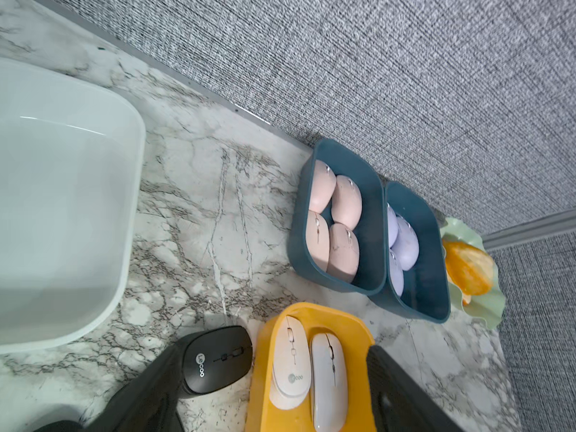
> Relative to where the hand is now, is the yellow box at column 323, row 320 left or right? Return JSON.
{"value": "right"}
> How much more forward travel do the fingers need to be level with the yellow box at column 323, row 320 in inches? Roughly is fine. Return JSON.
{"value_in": 7}
